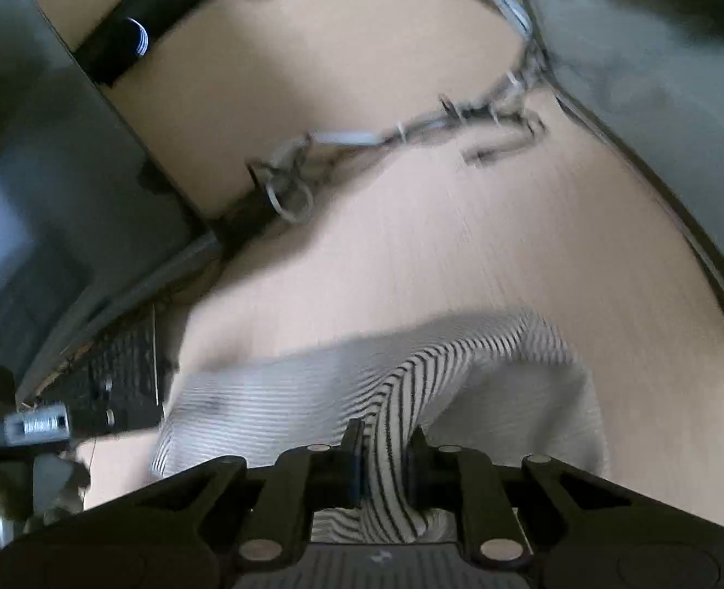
[INFO] the surface at (436, 120) observed depth (meters): 0.457
[INFO] distance from the surface at (436, 120) to the surface at (289, 103) (meters): 0.186
[INFO] proximity winner the surface at (289, 103) vs the surface at (150, 510): surface at (150, 510)
[INFO] the surface at (287, 527) camera depth (meters): 0.060
[INFO] sensor-to-surface at (567, 516) distance (meters): 0.058
